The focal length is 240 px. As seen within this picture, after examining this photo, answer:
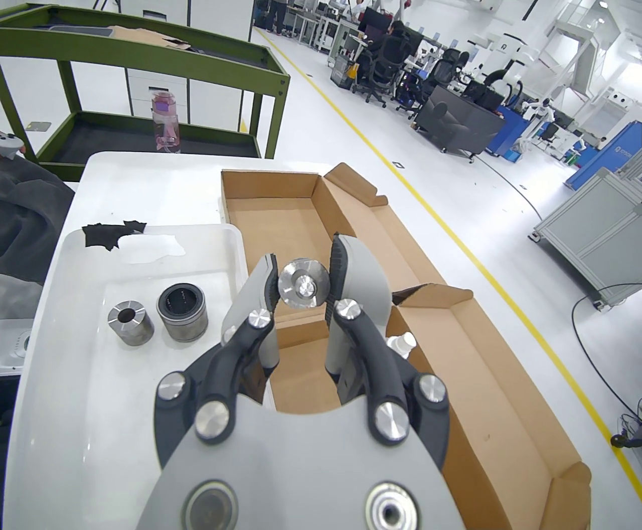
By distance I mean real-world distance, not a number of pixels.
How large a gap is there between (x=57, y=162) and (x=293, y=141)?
1759 mm

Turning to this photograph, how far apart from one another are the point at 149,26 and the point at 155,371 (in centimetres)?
98.0

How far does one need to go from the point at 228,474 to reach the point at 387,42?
16.695ft

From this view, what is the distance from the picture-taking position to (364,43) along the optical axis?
3.747 metres

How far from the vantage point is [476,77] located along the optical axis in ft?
10.174

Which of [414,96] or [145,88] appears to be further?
[414,96]

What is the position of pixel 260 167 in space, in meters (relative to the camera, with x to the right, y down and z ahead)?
(-0.135, -0.230, 0.613)

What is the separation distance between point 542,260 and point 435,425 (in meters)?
3.019

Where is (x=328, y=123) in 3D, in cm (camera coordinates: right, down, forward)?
(18.8, -152.2, 268.3)

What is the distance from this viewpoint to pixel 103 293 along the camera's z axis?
0.327m

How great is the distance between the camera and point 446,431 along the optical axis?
0.061 meters

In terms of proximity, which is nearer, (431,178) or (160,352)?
(160,352)

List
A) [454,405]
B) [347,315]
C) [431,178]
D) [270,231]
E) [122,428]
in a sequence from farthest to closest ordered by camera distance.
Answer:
[431,178]
[270,231]
[454,405]
[122,428]
[347,315]

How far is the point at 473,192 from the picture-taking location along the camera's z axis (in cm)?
268.9

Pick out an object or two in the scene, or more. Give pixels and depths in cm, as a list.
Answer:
- small silver disc (303, 290): 11.3 cm

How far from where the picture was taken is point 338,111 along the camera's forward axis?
10.050 ft

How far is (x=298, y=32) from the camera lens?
207.90 inches

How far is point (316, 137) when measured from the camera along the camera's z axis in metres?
2.327
